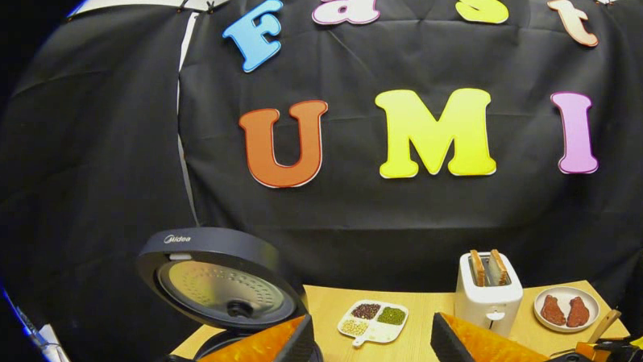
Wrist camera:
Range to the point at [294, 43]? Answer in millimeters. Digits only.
769
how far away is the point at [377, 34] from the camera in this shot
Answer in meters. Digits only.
0.684
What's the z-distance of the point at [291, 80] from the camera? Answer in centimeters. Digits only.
79.3
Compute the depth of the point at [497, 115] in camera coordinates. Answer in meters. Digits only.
0.578
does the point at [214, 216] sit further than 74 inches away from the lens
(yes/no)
No
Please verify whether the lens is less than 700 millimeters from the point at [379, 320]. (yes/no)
Yes
